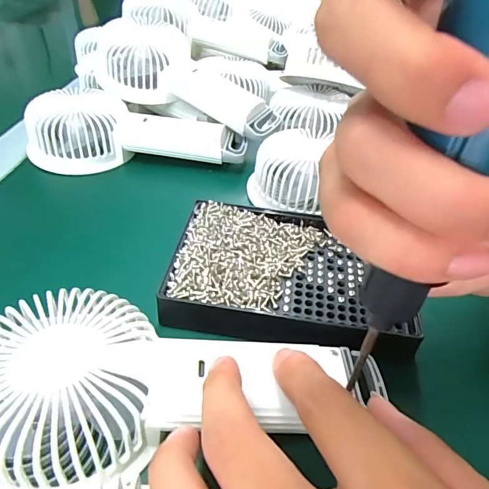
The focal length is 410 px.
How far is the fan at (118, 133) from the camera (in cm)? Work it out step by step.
Edge pixels: (26, 156), (247, 140)
True size ~ 18.9 cm
Size in pixels = sqrt((247 - 26)**2 + (156 - 140)**2) = 222 px
Distance = focal length * true size / size in pixels = 410 * 18.9 / 222 = 34.9 cm
